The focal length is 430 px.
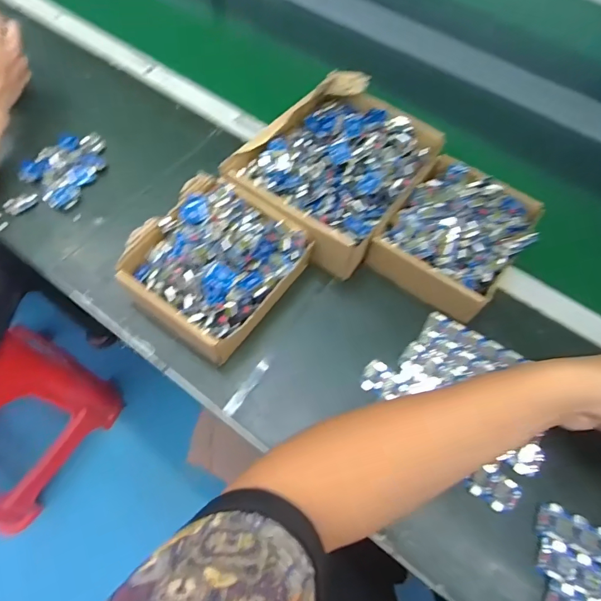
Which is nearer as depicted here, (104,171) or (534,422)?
(534,422)

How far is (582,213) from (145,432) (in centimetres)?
120.3

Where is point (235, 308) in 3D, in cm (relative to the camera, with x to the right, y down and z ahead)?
(-6.4, 0.7, 41.9)

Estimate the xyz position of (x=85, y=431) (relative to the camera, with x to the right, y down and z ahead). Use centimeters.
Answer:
(-55.8, 33.7, 110.9)

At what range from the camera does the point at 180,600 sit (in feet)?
0.701

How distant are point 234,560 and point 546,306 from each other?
43.2cm

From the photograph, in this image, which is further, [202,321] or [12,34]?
[12,34]

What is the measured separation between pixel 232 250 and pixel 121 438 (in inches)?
38.75

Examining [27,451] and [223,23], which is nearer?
[27,451]

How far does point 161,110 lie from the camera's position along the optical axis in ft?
2.094

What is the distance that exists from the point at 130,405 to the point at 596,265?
118.5cm

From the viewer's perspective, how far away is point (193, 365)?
45.5 cm

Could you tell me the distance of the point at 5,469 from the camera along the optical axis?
1.049 m

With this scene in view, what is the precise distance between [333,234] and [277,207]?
0.231ft

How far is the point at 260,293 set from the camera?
0.426 metres

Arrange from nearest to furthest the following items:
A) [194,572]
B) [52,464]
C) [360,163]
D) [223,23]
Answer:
1. [194,572]
2. [360,163]
3. [52,464]
4. [223,23]

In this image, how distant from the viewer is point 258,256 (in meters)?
0.445

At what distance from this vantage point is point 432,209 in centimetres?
48.5

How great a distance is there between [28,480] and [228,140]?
950 mm

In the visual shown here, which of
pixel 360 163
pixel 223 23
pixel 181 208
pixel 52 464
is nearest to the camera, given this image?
pixel 181 208

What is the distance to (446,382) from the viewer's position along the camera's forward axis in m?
0.449

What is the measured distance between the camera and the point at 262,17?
1557 mm

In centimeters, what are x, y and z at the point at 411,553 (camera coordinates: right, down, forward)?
(9.7, 22.2, 39.0)
